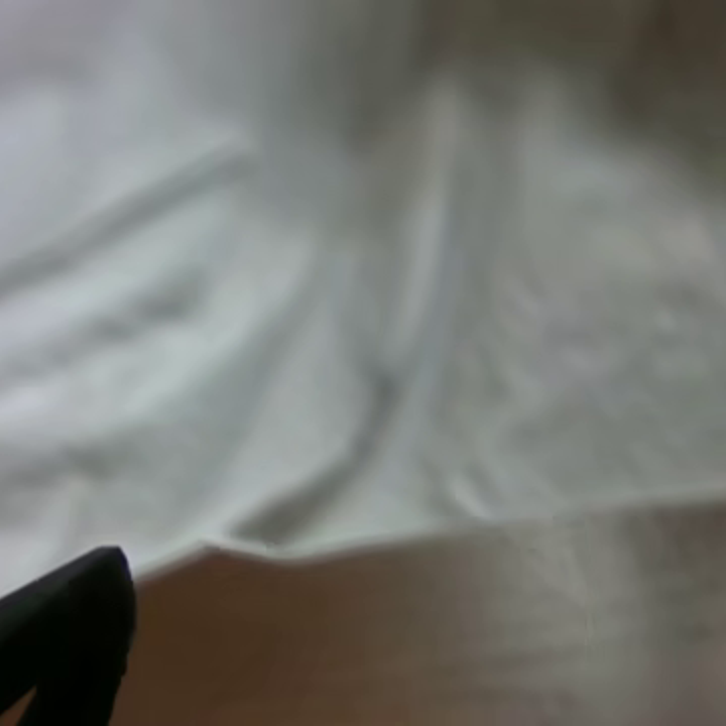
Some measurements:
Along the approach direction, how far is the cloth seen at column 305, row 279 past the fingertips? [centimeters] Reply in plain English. The fingertips would draw level with the cloth seen at column 305, row 279 after a forward move of 9.9 cm.
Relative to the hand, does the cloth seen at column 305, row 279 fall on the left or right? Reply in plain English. Relative to my fingers, the cloth seen at column 305, row 279 is on my left.
